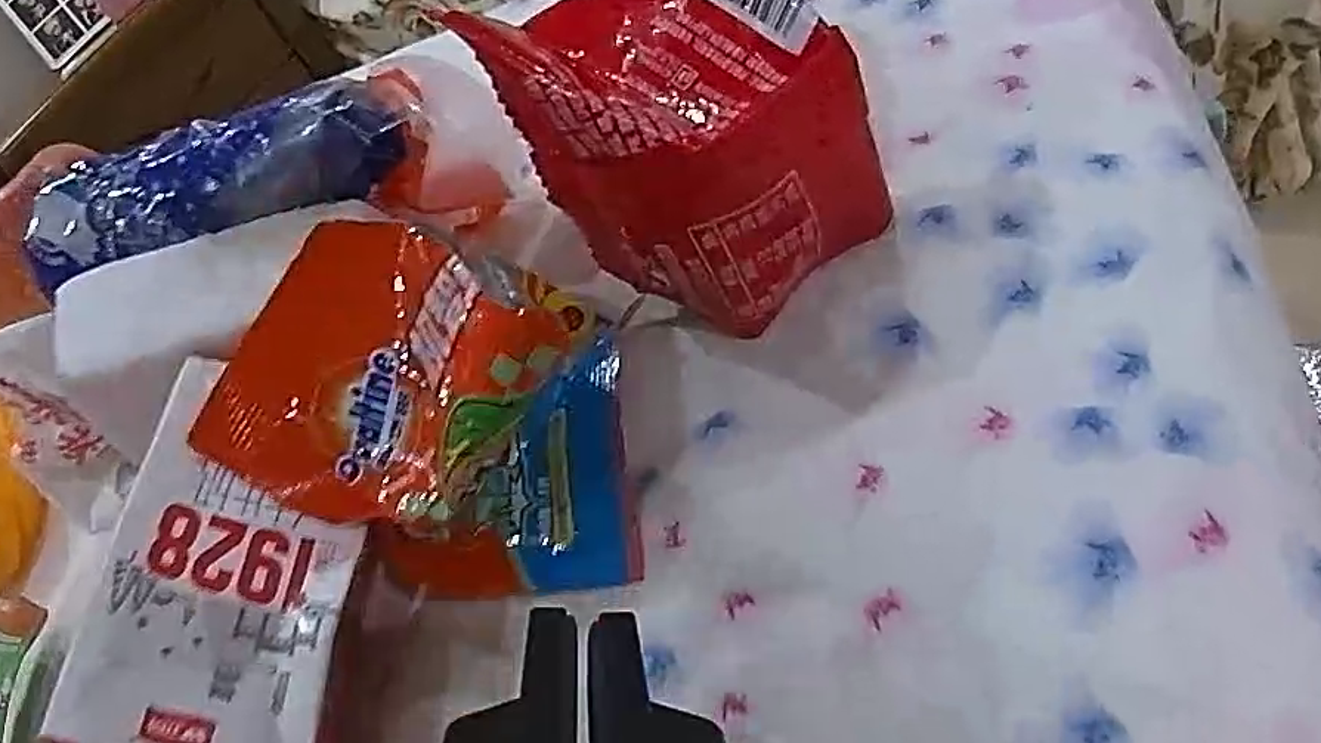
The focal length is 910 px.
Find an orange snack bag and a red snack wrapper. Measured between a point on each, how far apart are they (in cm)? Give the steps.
Orange snack bag: pixel (380, 377), depth ≈ 15.7 cm
Red snack wrapper: pixel (683, 104), depth ≈ 14.7 cm
Difference across the image ≈ 7.0 cm
Depth difference = 15.7 - 14.7 = 1.0 cm
Total distance = √(difference across the image² + depth difference²) = √(7.0² + 1.0²) = 7.1 cm
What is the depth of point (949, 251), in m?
0.160
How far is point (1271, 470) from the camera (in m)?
0.105
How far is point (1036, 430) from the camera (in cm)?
13.0
